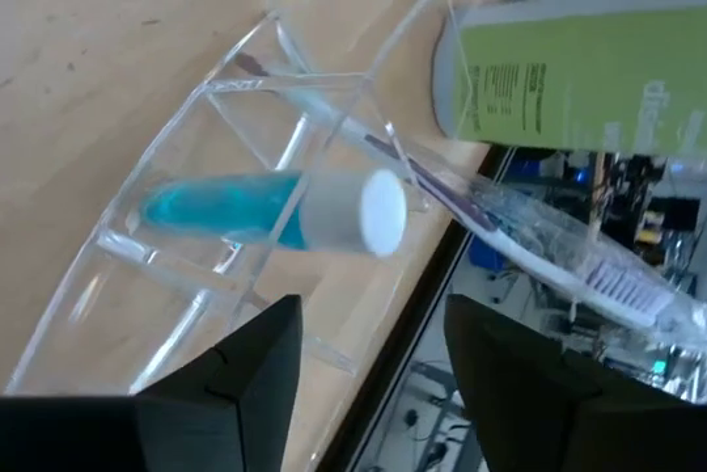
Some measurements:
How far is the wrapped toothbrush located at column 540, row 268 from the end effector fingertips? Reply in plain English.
The straight-line distance between the gripper tips and the wrapped toothbrush located at column 540, row 268 is 8.6 centimetres.
